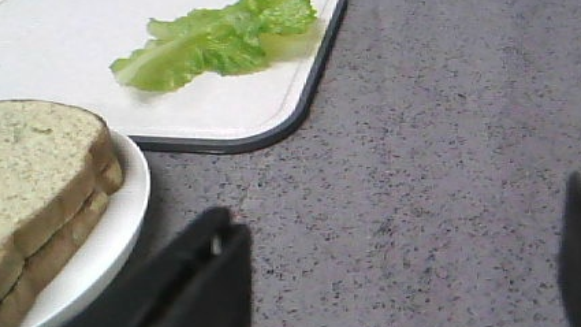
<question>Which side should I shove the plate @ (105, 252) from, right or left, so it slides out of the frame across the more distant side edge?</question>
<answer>left</answer>
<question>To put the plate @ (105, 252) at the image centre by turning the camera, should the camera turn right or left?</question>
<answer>left</answer>
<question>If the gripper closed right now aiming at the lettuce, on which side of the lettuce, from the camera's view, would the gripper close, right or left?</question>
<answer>right</answer>
